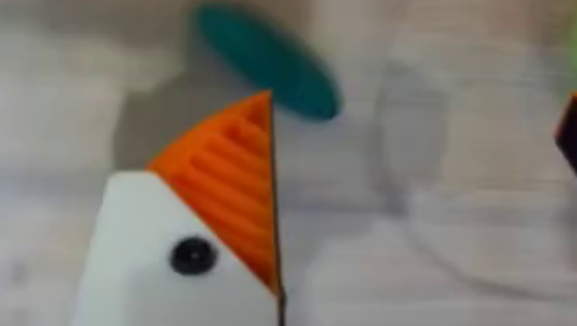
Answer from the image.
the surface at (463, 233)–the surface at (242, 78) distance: 16.4 centimeters.
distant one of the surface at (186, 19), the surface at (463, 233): The surface at (463, 233).
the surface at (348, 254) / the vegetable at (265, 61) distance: 12.3 centimeters.
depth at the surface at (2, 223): 31.1 centimeters.
